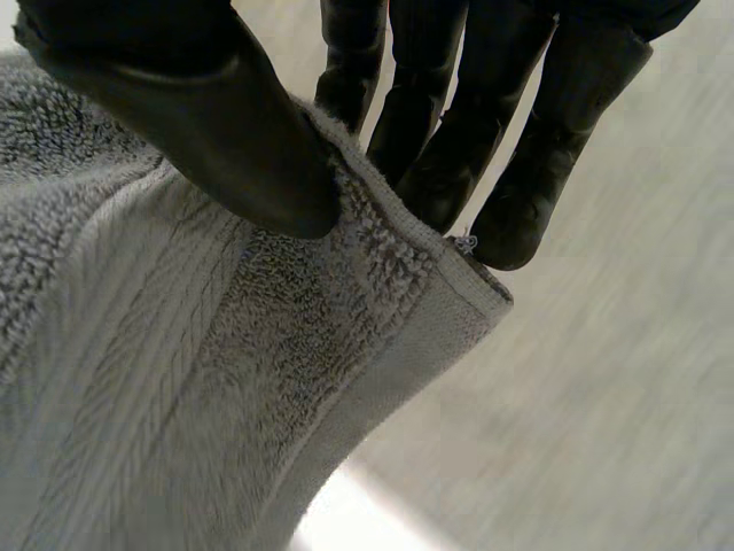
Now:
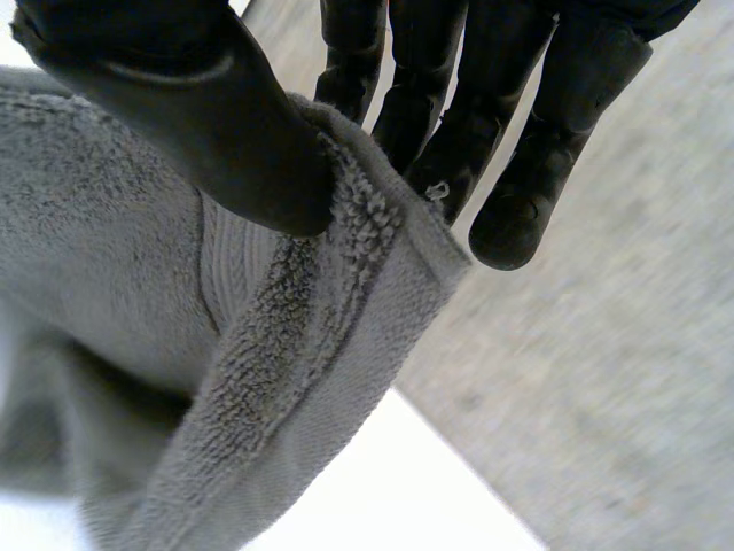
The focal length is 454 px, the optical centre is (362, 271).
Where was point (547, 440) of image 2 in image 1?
[412, 424]
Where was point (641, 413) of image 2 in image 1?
[495, 382]
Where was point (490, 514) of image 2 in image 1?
[361, 513]
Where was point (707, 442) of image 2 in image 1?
[551, 399]
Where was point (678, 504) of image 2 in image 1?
[534, 464]
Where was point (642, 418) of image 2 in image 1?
[496, 386]
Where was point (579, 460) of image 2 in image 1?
[444, 440]
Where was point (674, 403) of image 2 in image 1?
[522, 367]
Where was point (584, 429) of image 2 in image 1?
[445, 407]
